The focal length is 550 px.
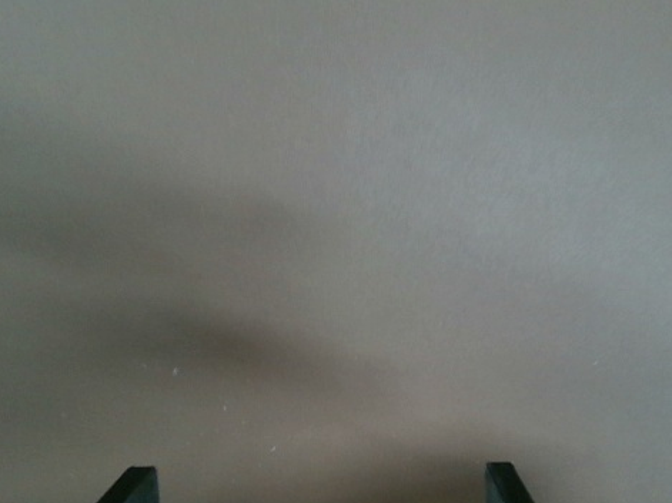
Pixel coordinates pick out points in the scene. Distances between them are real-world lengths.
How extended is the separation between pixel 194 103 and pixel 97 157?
5.0 centimetres

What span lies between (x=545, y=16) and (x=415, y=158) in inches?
3.53

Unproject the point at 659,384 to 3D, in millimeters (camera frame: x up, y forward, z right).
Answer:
(-72, 288, 176)

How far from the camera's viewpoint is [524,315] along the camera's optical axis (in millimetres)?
278

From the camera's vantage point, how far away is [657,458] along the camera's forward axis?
29.5 cm

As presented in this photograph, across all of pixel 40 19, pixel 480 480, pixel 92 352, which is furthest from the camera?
pixel 480 480

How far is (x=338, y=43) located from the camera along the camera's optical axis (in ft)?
0.831

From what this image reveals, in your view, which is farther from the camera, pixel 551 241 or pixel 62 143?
pixel 551 241

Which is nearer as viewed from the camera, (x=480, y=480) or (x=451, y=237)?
(x=451, y=237)

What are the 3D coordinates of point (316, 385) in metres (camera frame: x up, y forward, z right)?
(-0.067, 0.277, -0.010)

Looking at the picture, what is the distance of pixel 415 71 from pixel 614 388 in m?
0.195

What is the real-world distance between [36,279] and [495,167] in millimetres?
223

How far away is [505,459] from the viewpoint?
0.289 metres

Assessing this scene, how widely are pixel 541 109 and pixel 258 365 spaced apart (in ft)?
0.609

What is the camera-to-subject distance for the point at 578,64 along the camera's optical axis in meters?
0.261

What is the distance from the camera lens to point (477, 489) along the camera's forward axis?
291mm

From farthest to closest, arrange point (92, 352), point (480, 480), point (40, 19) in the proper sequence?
point (480, 480)
point (92, 352)
point (40, 19)

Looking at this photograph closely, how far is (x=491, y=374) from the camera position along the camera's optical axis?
0.282 meters

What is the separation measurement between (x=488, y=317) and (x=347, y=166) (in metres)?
0.104

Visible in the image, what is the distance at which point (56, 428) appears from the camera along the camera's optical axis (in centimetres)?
27.2

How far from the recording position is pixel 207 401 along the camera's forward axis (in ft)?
0.902

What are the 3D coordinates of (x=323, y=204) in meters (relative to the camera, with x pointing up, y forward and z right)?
(0.022, 0.264, -0.006)
